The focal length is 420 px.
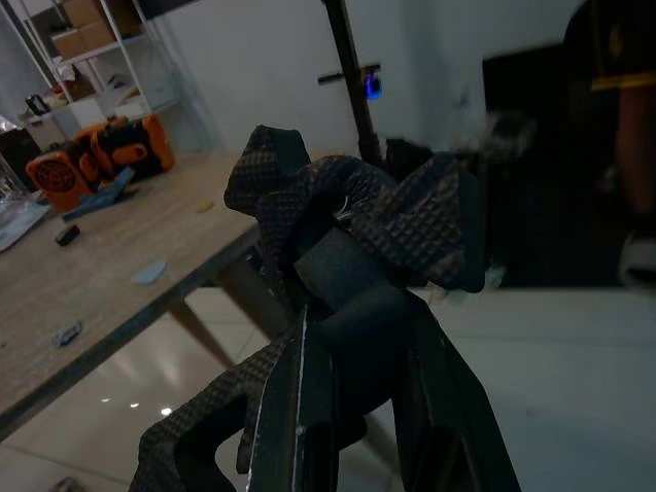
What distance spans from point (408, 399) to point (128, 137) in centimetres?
63.8

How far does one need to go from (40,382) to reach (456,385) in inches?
11.81

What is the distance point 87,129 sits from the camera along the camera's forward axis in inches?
25.62

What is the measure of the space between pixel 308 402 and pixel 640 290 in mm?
1282

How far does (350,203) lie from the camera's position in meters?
0.11

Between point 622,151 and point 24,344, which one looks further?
point 622,151

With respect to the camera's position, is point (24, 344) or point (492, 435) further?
point (24, 344)

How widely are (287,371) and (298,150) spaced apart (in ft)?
0.27

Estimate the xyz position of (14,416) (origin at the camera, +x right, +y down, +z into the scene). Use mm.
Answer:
(-195, 106, 264)

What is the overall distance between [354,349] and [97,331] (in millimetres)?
290

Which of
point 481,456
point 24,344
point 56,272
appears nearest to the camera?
point 481,456

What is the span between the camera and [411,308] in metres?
0.09

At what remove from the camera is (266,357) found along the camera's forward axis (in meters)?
0.10

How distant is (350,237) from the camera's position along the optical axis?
10.1cm

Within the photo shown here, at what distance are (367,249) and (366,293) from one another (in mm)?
12

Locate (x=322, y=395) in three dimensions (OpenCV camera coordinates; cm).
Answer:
(-0.1, 2.5, 7.2)

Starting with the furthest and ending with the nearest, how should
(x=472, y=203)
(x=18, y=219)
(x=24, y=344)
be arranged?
(x=18, y=219) > (x=24, y=344) > (x=472, y=203)

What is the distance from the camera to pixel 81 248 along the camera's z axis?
0.49 meters

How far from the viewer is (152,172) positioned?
63.6cm

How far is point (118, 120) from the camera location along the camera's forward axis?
0.64 meters

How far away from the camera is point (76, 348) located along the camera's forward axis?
29.9 cm

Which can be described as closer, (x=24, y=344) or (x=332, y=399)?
(x=332, y=399)

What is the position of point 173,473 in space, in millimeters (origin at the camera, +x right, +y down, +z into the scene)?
(-35, 52, 97)
